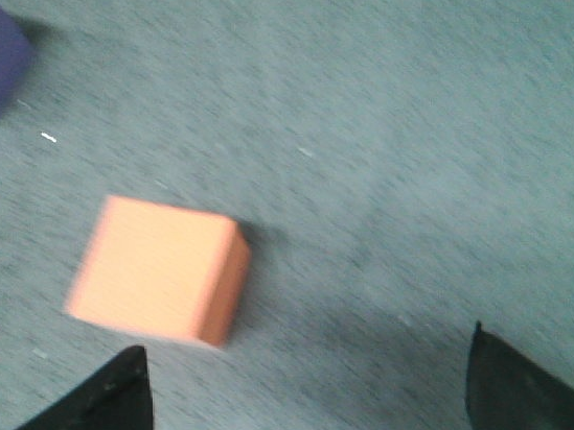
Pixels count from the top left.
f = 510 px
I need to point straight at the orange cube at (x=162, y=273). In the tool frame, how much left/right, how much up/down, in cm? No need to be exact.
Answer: The alignment correction needed for the orange cube at (x=162, y=273) in the gripper frame is 7 cm to the left and 3 cm down.
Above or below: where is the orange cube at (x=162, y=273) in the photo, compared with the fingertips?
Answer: The orange cube at (x=162, y=273) appears above the fingertips in the photo.
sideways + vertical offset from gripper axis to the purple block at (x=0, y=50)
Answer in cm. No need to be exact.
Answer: To line the gripper up with the purple block at (x=0, y=50) in its own frame, it should move 19 cm to the left and 7 cm up.
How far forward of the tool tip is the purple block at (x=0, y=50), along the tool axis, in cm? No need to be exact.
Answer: 24 cm more.
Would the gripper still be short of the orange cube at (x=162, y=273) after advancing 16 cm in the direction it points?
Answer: No.
